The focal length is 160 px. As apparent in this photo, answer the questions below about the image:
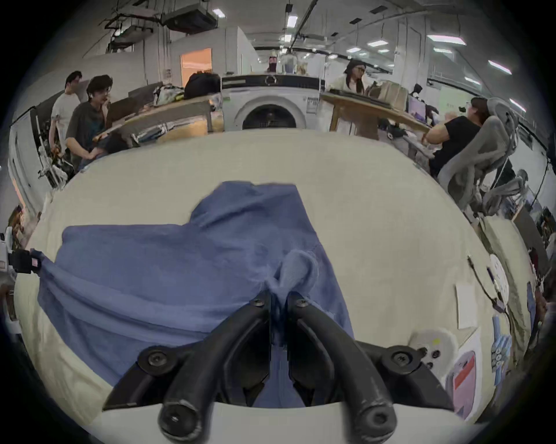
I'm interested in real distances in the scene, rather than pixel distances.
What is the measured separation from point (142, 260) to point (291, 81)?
103.9 cm

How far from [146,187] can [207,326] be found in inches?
14.99

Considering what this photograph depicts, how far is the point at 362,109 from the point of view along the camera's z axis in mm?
787

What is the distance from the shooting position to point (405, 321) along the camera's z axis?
14.1cm

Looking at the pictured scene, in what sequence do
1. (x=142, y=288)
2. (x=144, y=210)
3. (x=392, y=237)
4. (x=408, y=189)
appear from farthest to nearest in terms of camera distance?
(x=408, y=189), (x=144, y=210), (x=392, y=237), (x=142, y=288)

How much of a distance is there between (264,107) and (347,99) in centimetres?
50.1

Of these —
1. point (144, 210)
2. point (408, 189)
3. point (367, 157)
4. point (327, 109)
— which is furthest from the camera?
point (327, 109)

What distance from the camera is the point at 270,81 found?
0.70m

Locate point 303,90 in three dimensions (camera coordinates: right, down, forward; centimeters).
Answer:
(14.8, -76.0, 74.4)

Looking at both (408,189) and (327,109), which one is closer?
(408,189)

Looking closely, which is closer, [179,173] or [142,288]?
[142,288]

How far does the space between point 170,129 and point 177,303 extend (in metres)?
2.05

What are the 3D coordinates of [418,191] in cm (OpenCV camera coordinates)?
(41.0, -9.0, 35.9)

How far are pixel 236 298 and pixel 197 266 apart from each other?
0.229 feet

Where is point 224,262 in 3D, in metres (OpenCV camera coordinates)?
(-0.062, 0.047, 0.180)

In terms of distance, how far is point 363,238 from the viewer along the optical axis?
0.769 ft

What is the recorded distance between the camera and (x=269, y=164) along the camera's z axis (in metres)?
0.39

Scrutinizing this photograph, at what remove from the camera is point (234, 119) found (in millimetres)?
866

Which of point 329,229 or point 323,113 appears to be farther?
point 323,113

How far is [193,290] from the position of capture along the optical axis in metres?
0.16

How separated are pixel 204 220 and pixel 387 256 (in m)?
0.27

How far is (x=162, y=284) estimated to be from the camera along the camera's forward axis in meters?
0.16

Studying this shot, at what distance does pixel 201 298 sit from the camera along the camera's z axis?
14.6 cm
